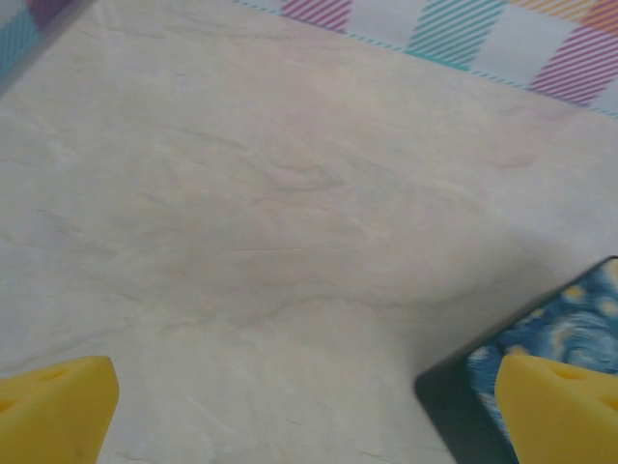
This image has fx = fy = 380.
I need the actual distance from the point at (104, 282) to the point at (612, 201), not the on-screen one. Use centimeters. Roughly 51.2 cm.
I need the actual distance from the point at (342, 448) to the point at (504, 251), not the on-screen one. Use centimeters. Roughly 23.0 cm.
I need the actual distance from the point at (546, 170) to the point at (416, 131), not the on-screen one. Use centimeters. Roughly 15.2 cm.
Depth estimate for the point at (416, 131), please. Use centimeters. Roughly 41.6 cm.
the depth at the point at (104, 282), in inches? Roughly 11.0 in.
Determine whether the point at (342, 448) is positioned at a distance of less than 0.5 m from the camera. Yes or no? Yes.
